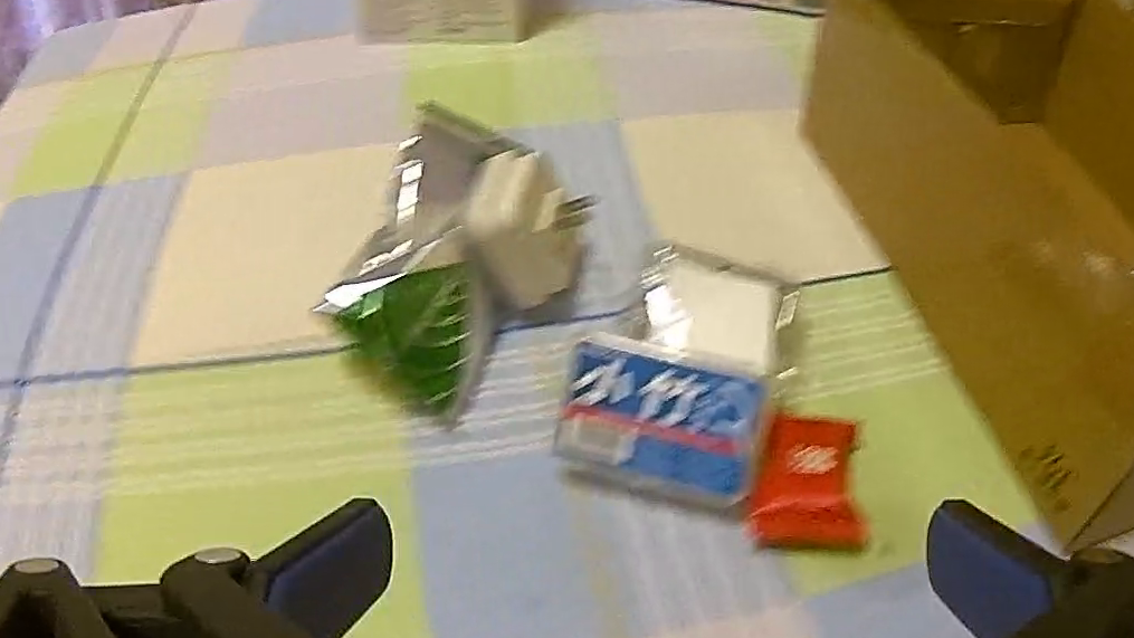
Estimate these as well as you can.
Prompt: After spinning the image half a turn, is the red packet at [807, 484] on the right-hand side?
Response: No.

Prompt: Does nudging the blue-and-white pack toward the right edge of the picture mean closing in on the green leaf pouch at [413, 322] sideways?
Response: No.

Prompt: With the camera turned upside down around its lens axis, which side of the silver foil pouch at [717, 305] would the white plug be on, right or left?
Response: Right.

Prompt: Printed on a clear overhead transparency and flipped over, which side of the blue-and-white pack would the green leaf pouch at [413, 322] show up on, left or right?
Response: Right.

